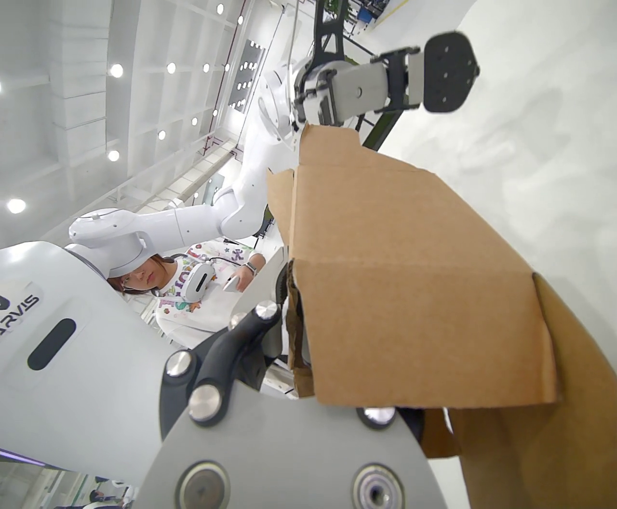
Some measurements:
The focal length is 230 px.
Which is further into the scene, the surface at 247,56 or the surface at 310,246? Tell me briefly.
the surface at 247,56
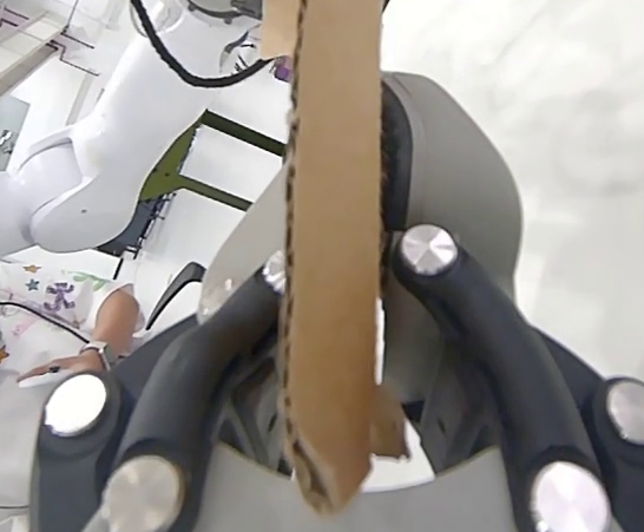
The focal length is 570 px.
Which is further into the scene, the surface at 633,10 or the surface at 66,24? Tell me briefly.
the surface at 66,24
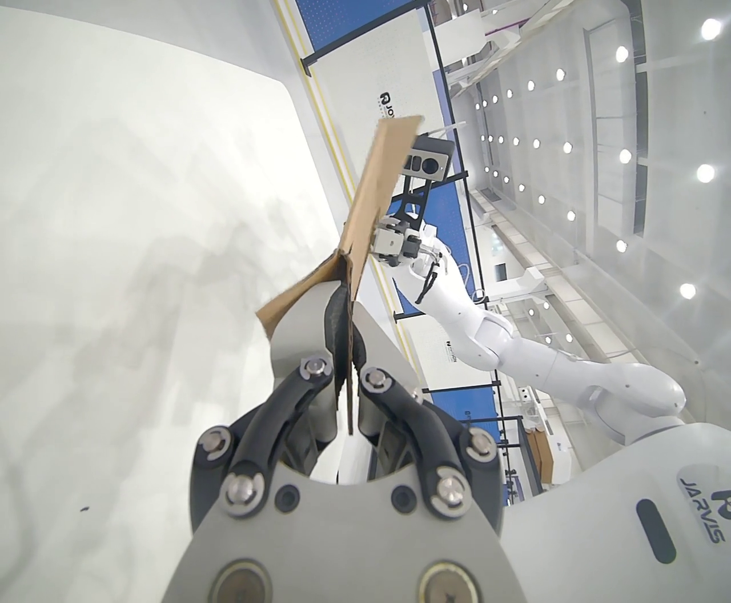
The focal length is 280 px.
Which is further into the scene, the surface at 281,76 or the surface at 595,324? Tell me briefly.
the surface at 595,324
